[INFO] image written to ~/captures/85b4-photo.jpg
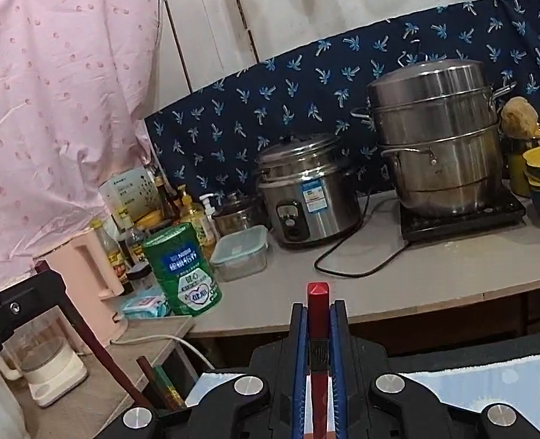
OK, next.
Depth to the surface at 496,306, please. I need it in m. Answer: 0.603 metres.
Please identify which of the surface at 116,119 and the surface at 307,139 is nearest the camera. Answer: The surface at 307,139.
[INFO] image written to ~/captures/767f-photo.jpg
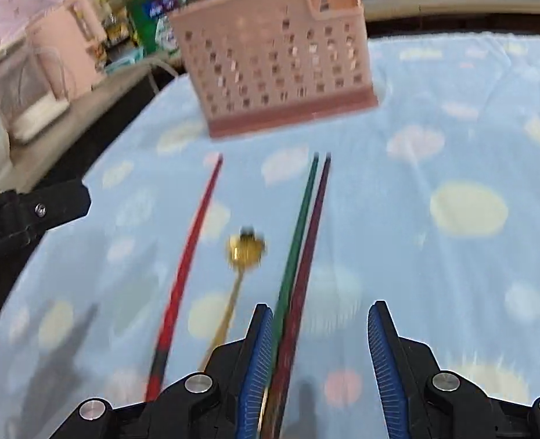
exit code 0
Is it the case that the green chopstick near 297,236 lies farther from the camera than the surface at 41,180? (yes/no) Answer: No.
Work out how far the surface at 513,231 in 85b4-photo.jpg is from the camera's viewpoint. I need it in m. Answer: 0.631 metres.
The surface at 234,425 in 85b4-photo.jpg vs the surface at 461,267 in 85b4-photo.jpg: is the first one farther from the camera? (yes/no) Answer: No.
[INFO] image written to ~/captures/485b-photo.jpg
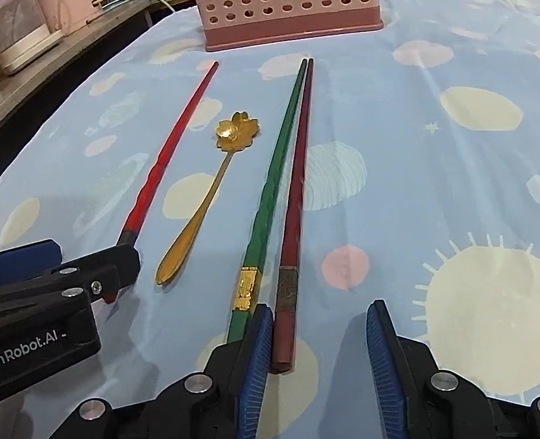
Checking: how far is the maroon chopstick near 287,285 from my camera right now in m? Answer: 0.137 metres.
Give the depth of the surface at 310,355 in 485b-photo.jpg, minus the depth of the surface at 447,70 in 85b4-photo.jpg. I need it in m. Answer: -0.475 metres.
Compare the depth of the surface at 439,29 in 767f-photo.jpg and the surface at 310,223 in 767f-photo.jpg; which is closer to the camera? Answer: The surface at 310,223 in 767f-photo.jpg.
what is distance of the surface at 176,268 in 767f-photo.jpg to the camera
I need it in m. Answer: 0.260 metres.
